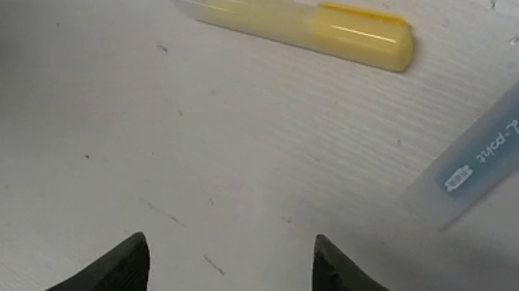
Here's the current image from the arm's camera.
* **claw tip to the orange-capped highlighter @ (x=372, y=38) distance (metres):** 0.12
